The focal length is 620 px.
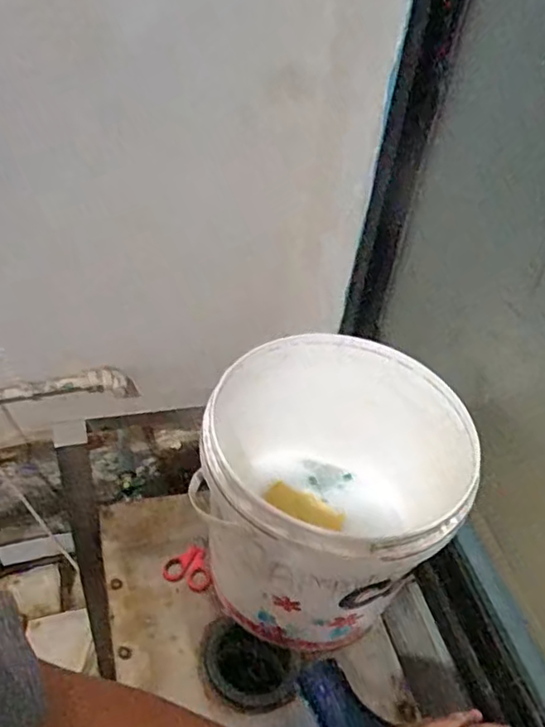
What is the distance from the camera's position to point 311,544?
0.594 meters

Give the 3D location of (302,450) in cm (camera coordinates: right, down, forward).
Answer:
(4.5, 13.1, 91.8)

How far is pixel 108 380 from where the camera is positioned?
119.7 cm

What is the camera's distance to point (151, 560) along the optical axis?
2.797ft

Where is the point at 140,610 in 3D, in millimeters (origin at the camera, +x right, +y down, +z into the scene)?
(-178, 333, 810)

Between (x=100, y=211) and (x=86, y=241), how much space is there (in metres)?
0.099

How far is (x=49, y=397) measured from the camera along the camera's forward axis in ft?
3.989

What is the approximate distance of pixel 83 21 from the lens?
0.632 metres

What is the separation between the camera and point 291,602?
27.37 inches

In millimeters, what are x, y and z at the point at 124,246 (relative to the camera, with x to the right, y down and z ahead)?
(-278, -218, 1184)

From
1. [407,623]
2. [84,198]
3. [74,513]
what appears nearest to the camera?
[407,623]

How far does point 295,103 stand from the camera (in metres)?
1.023

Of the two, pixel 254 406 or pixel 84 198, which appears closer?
pixel 254 406

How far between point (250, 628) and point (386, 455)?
11.81 inches

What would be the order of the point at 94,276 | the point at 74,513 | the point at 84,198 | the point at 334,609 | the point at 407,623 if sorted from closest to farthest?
the point at 334,609, the point at 407,623, the point at 84,198, the point at 94,276, the point at 74,513

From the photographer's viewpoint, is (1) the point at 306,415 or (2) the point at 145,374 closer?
(1) the point at 306,415

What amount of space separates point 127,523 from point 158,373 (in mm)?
589

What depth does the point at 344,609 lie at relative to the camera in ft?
2.297

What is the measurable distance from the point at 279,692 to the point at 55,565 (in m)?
0.979

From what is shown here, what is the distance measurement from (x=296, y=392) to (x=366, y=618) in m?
0.308

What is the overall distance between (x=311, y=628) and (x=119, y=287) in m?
0.790

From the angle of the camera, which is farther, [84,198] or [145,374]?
[145,374]

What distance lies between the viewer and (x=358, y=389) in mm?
845
